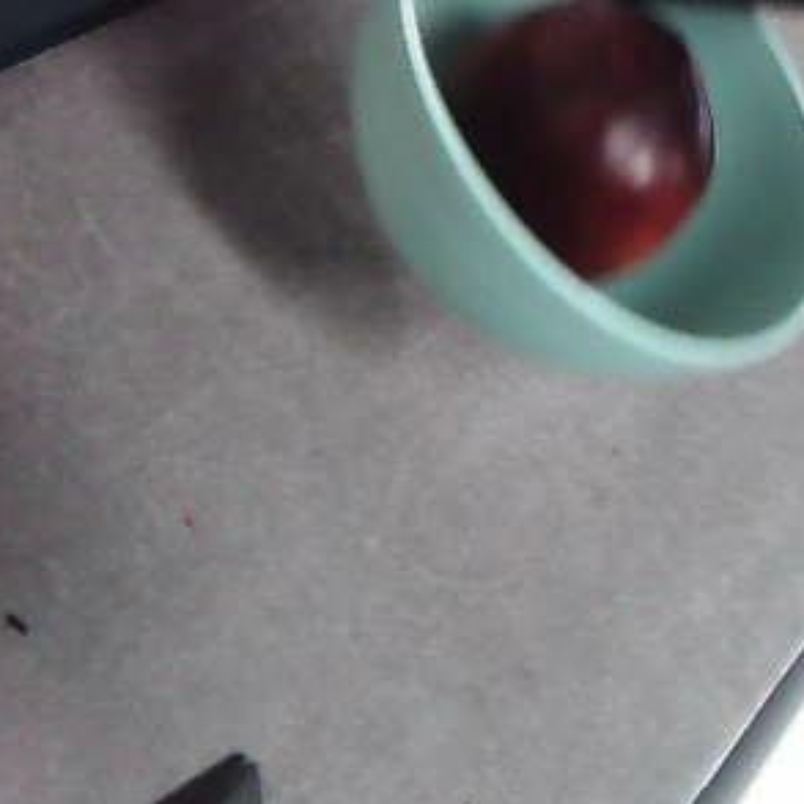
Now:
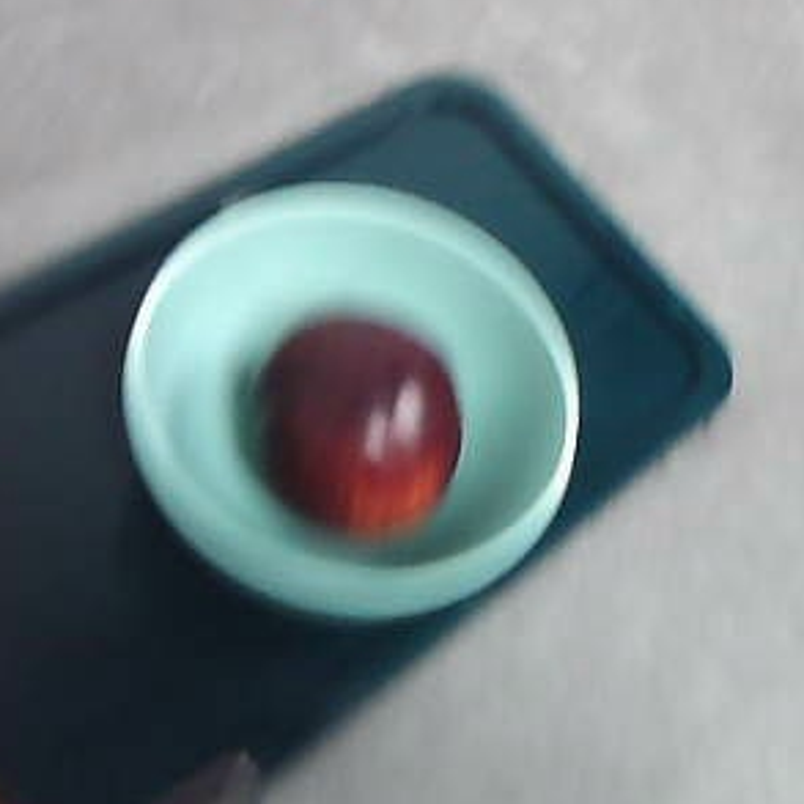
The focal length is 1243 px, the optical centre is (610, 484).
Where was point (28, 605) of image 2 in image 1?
out of view
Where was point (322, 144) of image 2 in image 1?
out of view
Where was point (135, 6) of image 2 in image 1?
out of view
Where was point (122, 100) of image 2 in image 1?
out of view
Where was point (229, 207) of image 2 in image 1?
out of view
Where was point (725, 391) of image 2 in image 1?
out of view
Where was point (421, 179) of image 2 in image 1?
out of view
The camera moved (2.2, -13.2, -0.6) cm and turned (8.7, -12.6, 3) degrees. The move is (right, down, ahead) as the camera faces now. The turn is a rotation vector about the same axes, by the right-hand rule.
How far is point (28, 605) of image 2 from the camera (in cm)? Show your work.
Match in image 1: out of view, so can't triangulate
Estimated depth ~ 34.2 cm
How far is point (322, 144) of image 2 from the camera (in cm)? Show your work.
Match in image 1: out of view, so can't triangulate
Estimated depth ~ 43.9 cm
